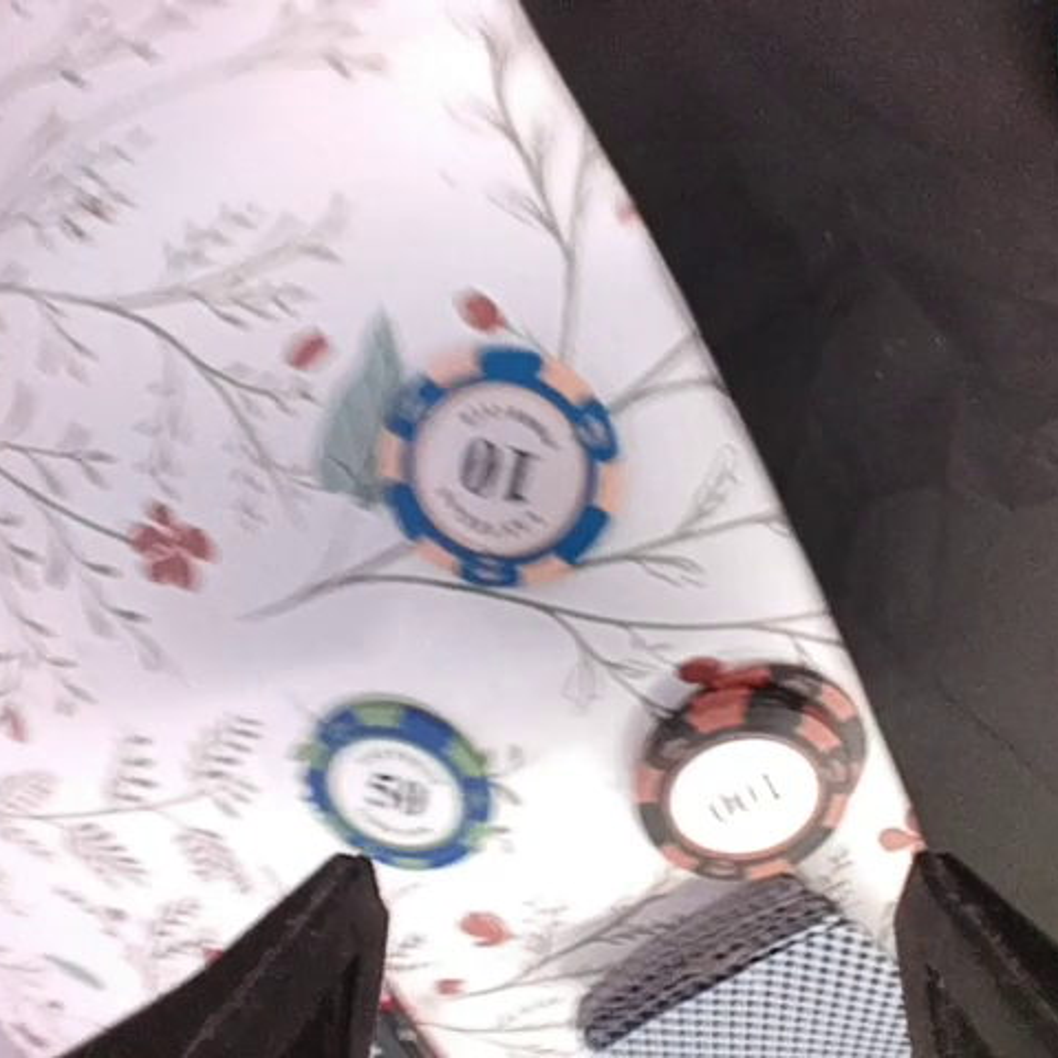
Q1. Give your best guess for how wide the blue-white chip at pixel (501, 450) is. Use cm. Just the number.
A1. 4.0

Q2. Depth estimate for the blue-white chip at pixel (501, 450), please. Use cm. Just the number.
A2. 11.9

